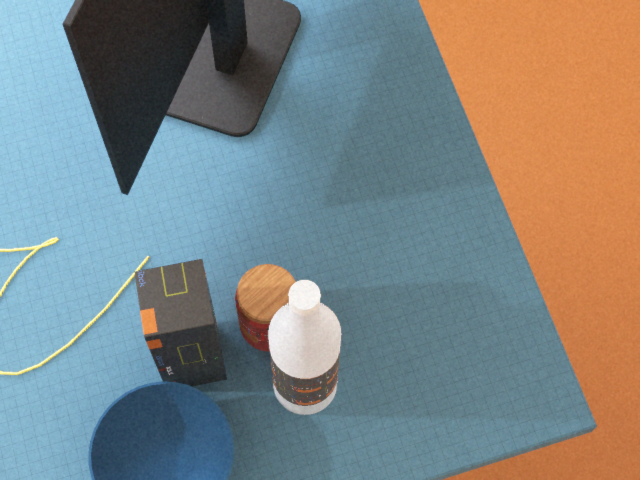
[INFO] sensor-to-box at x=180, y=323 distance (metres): 1.2
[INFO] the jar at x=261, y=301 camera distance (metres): 1.3
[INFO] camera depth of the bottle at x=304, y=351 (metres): 1.1
